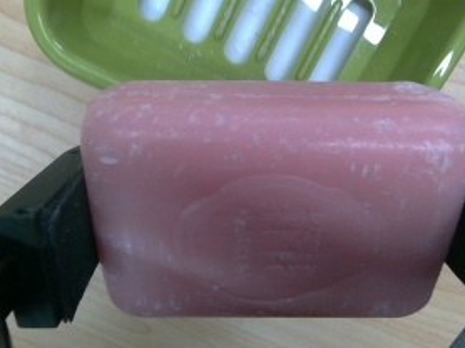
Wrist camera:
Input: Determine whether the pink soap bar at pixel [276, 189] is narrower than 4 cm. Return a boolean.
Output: false
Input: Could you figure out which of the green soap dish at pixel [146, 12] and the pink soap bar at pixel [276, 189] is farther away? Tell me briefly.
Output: I think the green soap dish.
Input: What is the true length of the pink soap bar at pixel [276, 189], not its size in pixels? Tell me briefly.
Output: I make the pink soap bar at pixel [276, 189] about 7.4 cm.
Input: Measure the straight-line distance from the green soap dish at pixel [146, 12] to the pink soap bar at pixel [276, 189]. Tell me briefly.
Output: Around 10.0 cm.
